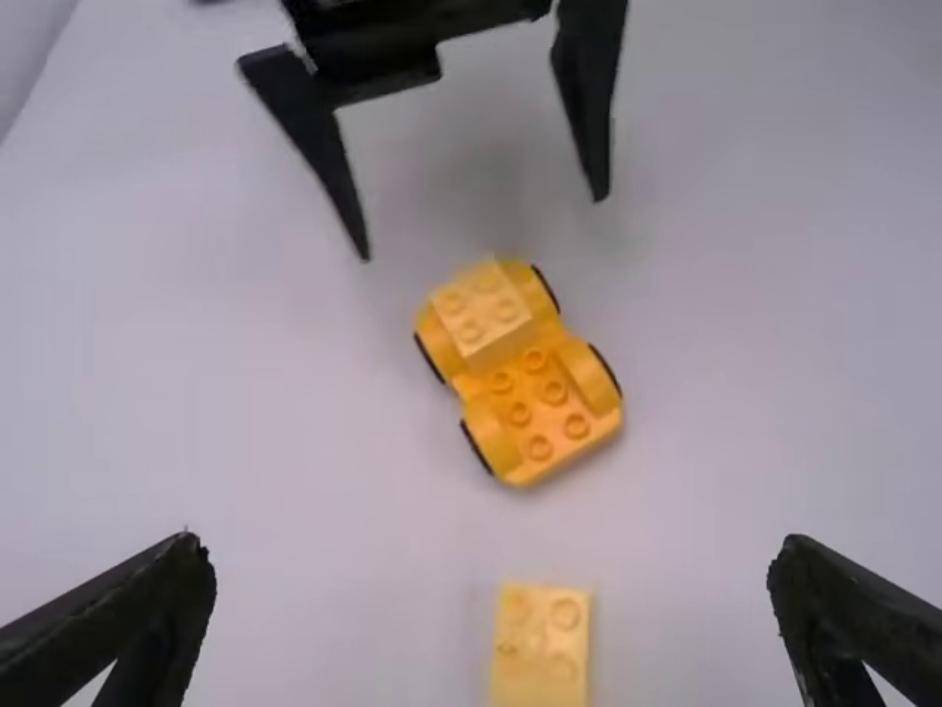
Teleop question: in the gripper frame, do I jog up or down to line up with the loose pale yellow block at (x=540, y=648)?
Down

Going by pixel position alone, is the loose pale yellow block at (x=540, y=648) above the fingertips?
No

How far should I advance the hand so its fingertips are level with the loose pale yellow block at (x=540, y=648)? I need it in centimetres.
5.9 centimetres

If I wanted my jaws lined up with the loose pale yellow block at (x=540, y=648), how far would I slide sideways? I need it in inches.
Right: 0.7 inches

